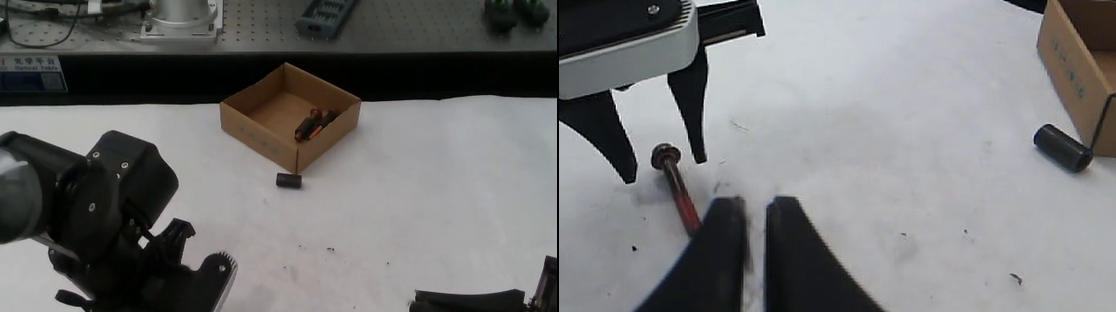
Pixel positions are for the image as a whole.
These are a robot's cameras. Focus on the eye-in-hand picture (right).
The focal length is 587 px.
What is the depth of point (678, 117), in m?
0.45
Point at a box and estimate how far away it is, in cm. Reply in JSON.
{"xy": [1085, 89], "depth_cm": 41.3}
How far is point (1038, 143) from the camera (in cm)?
40.7
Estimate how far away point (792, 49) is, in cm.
53.7
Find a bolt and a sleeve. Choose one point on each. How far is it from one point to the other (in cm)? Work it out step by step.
Bolt: at (677, 195), depth ≈ 37.4 cm
Sleeve: at (1063, 147), depth ≈ 39.0 cm
Offset across the image ≈ 25.4 cm
Depth offset = 39.0 - 37.4 = 1.6 cm
Distance = sqrt(offset across the image^2 + depth offset^2) = sqrt(25.4^2 + 1.6^2) = 25.5 cm
